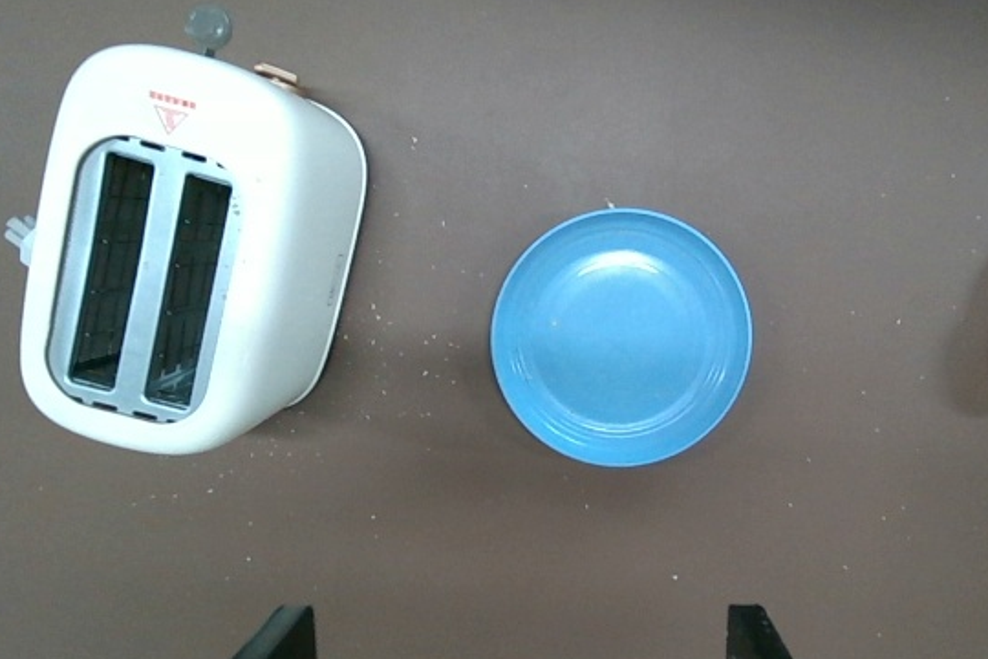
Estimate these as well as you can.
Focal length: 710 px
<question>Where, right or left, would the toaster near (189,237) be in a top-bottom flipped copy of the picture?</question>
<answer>left</answer>
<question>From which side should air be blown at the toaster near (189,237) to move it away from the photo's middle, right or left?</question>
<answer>right</answer>
